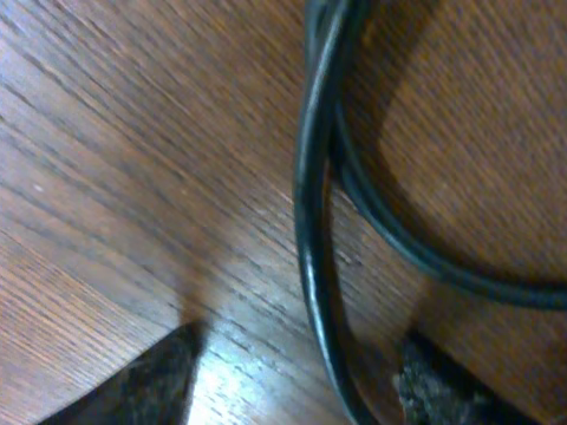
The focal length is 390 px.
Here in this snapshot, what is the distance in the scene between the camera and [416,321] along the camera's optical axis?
92 millimetres

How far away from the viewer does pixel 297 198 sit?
3.00 inches

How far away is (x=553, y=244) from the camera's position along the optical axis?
81 millimetres

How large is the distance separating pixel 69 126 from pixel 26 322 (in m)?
0.05

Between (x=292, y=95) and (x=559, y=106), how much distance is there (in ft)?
0.17

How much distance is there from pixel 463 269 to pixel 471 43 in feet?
0.15

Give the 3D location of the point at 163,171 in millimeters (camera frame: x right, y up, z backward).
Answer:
(-24, 8, -79)

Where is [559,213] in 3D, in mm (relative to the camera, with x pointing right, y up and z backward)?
(59, 0, -78)

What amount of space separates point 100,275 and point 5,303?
0.089ft

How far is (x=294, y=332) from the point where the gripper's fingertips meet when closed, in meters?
0.004

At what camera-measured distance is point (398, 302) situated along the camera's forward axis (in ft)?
0.30

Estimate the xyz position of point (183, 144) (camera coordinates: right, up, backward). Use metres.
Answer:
(-0.019, 0.013, -0.077)

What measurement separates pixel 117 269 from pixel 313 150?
5.4 centimetres

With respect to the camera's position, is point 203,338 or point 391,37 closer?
point 391,37

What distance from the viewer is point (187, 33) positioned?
6.8 centimetres

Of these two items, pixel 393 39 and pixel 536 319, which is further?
pixel 536 319

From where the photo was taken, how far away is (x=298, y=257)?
3.28 inches

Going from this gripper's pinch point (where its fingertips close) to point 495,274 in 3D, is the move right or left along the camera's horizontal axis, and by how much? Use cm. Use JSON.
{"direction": "right", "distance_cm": 4.4}

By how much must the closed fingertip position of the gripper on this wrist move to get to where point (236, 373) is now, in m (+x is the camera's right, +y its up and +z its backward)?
(-0.017, -0.009, -0.007)

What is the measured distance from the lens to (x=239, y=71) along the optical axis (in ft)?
0.23

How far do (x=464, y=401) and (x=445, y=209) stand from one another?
0.121 ft

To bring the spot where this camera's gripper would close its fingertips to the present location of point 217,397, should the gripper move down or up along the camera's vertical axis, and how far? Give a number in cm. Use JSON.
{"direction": "down", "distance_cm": 1.7}

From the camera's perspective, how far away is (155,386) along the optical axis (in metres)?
0.07

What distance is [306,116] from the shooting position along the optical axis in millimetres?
68

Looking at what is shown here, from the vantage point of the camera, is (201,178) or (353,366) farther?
(353,366)
